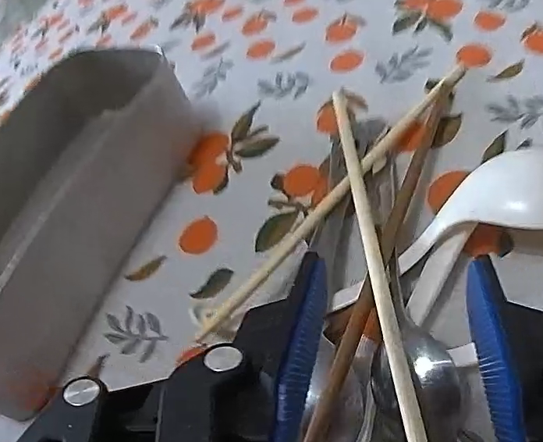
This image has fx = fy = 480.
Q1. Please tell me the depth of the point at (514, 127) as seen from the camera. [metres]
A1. Approx. 0.20 m

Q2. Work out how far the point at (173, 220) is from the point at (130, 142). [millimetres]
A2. Approx. 45 mm

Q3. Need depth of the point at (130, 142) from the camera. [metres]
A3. Approx. 0.23 m

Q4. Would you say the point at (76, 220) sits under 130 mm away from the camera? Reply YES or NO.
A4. NO

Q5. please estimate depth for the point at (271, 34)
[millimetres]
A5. Approx. 325 mm

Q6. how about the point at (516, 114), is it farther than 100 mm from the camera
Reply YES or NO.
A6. YES

